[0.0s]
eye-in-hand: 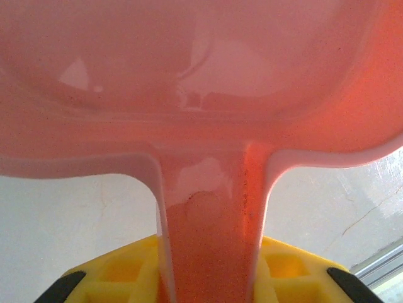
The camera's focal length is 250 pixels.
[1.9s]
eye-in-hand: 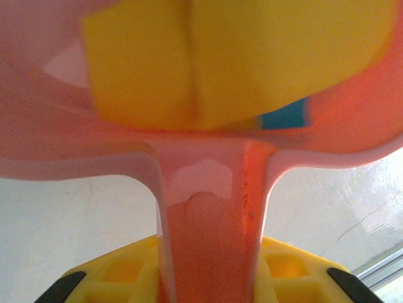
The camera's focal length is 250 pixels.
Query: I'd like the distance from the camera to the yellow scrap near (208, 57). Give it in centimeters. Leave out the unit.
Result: 7.8
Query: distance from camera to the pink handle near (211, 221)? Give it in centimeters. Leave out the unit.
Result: 6.1
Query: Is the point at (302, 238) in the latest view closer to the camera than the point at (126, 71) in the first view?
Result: nope
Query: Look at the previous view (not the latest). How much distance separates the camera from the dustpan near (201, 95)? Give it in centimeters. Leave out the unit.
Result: 8.4
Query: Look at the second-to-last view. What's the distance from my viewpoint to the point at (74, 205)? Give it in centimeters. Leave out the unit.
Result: 11.9
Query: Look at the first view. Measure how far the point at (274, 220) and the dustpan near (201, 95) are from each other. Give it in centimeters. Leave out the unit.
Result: 11.2
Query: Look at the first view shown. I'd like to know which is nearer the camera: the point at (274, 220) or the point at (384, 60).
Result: point at (384, 60)
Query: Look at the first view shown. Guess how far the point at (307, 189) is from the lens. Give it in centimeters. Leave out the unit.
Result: 15.3
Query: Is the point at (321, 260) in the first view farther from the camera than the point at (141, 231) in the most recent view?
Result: nope
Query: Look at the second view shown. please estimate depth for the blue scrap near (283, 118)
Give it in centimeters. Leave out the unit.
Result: 8.4
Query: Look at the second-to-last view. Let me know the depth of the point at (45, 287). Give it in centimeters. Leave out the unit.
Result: 14.6
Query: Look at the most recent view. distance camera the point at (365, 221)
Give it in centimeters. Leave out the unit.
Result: 18.5
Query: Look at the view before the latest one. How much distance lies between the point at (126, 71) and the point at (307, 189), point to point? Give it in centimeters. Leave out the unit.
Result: 12.6
